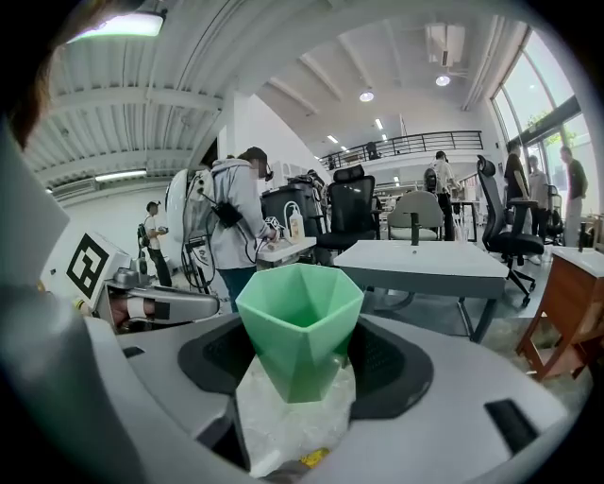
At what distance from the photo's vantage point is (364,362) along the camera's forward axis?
0.207 feet

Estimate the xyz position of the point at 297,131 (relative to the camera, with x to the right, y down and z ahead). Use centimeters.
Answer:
(-21.0, -449.1, 499.5)

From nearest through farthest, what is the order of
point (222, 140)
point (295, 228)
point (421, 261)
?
point (421, 261), point (295, 228), point (222, 140)

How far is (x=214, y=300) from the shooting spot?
153 millimetres

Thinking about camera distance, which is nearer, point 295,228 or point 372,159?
point 295,228

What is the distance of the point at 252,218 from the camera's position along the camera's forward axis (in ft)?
2.51

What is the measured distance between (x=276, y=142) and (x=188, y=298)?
3424mm

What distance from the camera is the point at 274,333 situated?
0.06m

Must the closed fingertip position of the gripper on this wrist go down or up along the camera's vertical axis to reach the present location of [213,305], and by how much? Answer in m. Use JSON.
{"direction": "down", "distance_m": 0.025}

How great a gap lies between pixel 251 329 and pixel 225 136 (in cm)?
279.2

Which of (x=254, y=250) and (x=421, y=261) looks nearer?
(x=421, y=261)

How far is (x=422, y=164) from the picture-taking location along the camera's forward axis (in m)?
3.86

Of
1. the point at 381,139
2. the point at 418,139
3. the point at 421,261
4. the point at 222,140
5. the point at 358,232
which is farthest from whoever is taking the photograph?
the point at 381,139

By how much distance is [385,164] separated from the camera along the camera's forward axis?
182.86 inches

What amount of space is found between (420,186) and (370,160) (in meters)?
2.15

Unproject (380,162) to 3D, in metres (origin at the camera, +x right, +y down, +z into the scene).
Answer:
(3.014, -3.072, 4.697)

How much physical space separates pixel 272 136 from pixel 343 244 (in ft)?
9.56

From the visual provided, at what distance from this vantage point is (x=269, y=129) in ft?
8.31

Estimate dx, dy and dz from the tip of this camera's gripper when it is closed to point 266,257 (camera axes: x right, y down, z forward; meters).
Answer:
(-0.215, 0.046, 0.748)

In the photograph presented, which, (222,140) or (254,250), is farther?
(222,140)

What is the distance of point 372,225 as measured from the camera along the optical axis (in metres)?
1.30

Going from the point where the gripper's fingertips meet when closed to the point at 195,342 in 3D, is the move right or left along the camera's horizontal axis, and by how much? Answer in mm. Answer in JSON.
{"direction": "left", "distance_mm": 40}

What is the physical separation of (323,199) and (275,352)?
1.84m

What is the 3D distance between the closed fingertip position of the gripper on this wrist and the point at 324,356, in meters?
0.05

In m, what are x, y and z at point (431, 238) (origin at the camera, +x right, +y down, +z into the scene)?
(1.099, -0.024, 0.971)

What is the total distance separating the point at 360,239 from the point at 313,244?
1.202 ft

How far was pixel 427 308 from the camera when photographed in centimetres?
61.8
